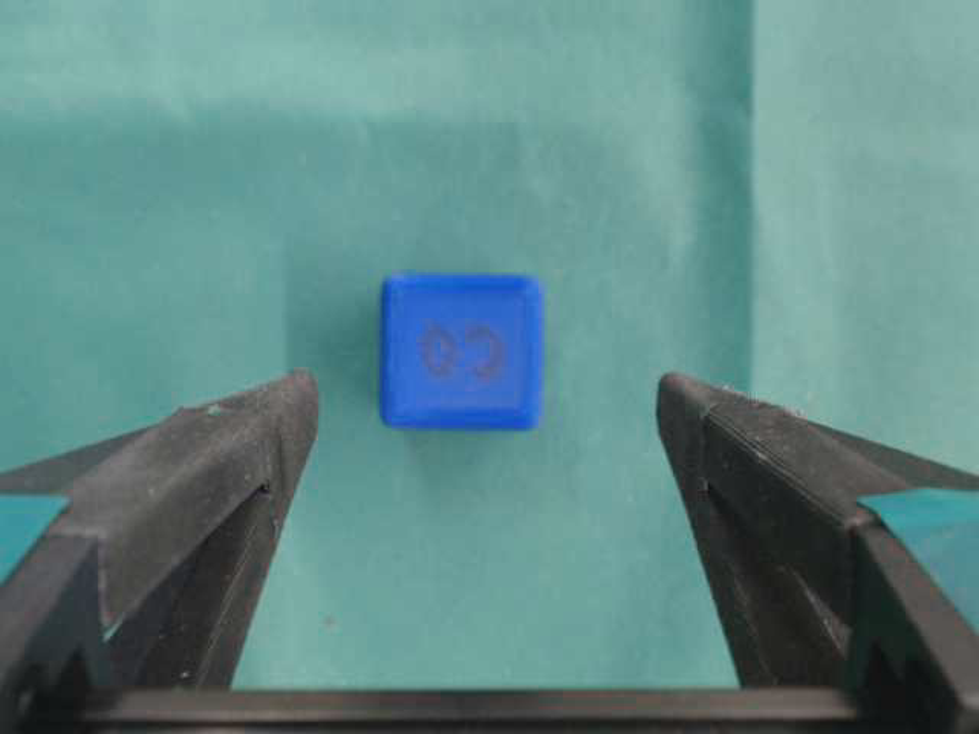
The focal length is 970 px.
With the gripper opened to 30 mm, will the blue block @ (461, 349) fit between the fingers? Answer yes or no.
No
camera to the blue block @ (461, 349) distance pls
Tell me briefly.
That's 240 mm.
